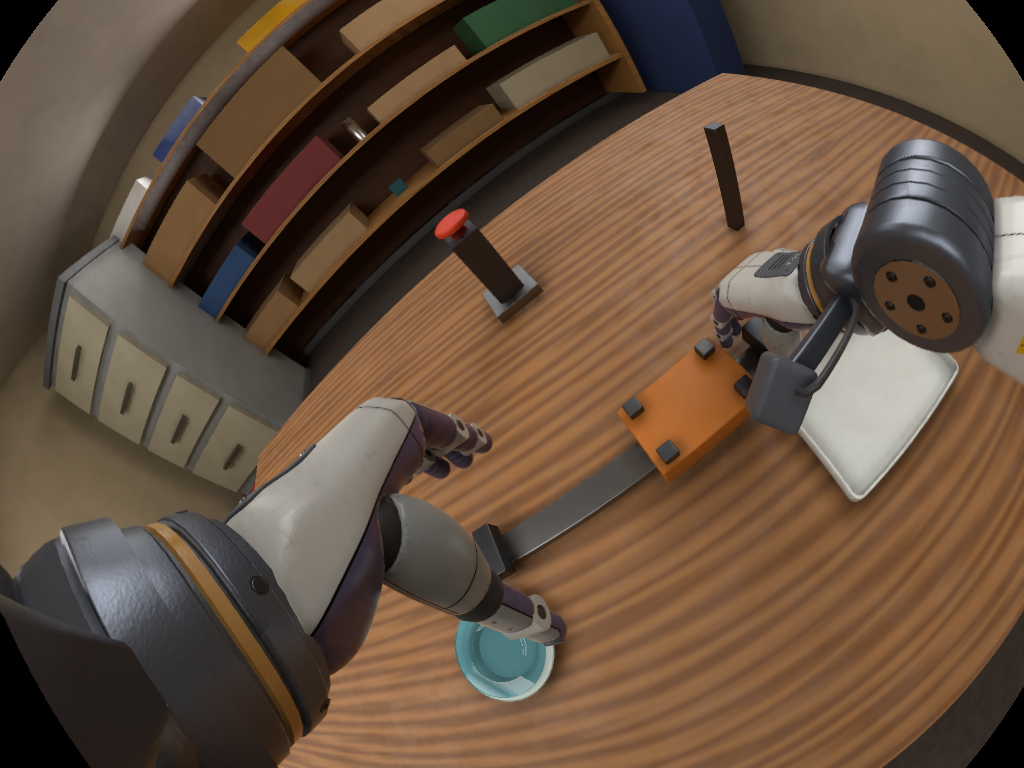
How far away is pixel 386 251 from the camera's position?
125.15 inches

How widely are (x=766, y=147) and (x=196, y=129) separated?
3360mm

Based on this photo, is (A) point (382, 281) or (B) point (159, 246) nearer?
(B) point (159, 246)

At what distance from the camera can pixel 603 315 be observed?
46.3cm

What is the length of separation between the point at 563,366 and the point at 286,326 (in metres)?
3.070

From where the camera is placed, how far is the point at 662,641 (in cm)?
24.0

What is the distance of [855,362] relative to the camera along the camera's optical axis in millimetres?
243

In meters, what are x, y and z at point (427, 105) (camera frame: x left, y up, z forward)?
(0.733, 2.416, 2.395)

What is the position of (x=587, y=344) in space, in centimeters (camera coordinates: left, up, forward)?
(-9.8, 5.1, 45.4)

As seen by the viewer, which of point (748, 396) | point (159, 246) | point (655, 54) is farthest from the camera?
point (655, 54)

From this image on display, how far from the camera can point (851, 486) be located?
0.671 feet

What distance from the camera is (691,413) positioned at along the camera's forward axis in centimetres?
28.9

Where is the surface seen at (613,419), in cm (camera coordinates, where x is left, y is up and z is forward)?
(-11.2, -3.9, 38.3)

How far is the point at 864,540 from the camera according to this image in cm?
17.8

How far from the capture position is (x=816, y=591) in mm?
186

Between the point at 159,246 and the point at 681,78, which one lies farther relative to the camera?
the point at 681,78

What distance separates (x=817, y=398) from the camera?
0.258 m

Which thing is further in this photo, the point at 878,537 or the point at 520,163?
the point at 520,163

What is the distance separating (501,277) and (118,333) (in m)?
2.881

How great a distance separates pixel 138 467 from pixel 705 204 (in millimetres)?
4224

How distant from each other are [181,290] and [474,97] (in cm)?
309.1

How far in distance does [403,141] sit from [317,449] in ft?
11.087

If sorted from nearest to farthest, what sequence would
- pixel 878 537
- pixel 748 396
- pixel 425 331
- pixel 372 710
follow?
pixel 748 396 < pixel 878 537 < pixel 372 710 < pixel 425 331
